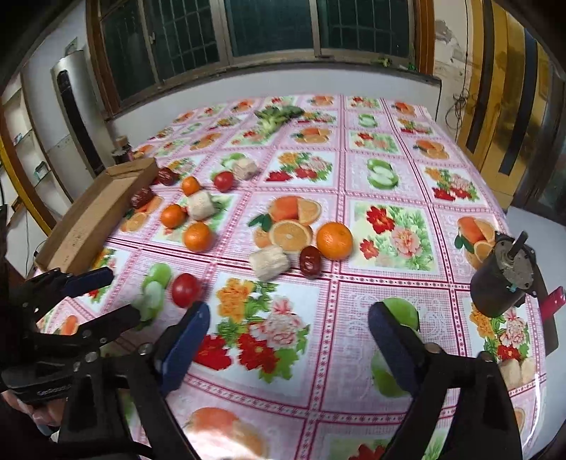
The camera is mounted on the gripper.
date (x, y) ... <310, 262>
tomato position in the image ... <186, 290>
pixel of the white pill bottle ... not in view
